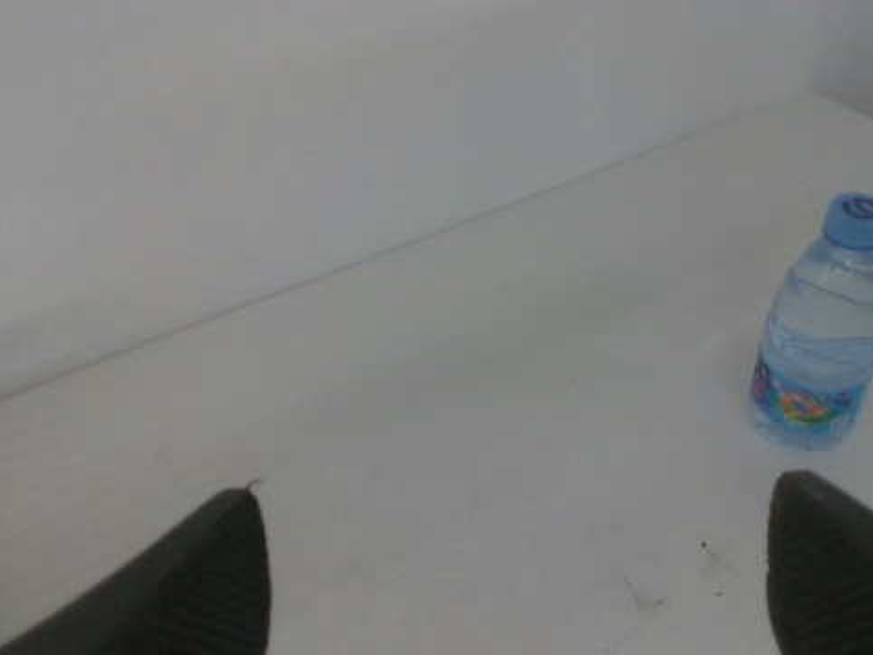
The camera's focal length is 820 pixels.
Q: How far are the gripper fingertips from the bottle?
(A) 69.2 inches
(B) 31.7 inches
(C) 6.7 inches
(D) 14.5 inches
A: (D)
